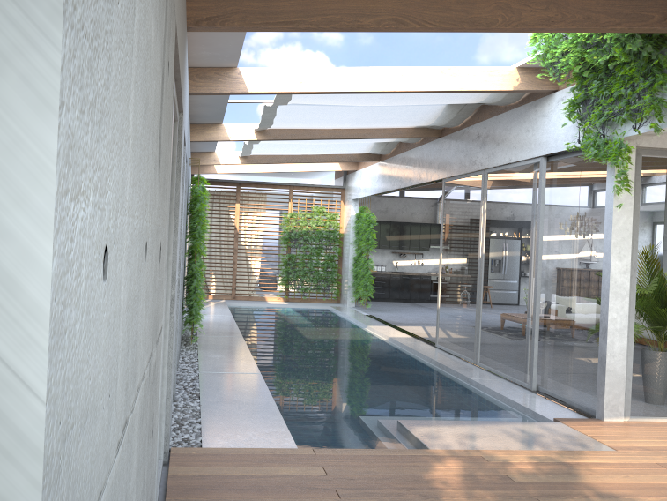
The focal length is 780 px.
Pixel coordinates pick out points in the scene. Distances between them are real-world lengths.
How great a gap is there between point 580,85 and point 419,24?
275 centimetres

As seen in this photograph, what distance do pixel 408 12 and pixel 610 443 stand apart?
13.0 feet

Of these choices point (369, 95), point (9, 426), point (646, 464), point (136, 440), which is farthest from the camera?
point (369, 95)

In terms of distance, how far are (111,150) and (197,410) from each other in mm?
6499

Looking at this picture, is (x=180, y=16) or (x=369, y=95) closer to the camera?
(x=180, y=16)

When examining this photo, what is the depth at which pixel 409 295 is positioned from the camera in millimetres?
22391

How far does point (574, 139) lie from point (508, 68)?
1.11m

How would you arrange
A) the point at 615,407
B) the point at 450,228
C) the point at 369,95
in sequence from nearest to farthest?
the point at 615,407, the point at 369,95, the point at 450,228

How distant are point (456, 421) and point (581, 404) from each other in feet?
5.63

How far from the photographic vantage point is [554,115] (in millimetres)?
8902

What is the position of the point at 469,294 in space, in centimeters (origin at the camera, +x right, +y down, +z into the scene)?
(196, 63, 1139)

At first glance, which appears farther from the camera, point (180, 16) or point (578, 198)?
point (578, 198)

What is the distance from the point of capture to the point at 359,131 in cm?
1277

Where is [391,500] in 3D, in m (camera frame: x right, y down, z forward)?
(0.36, 1.56, 4.93)

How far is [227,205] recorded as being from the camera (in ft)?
68.7

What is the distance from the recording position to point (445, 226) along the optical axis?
1259 centimetres

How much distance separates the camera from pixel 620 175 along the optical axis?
721 cm

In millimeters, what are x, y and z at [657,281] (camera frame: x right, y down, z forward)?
(3162, 305, 7766)

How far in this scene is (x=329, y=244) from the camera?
2059 cm

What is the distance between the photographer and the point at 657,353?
7782 millimetres

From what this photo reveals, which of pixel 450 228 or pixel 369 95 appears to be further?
pixel 450 228

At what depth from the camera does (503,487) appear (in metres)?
5.34

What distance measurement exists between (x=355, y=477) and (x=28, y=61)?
508cm
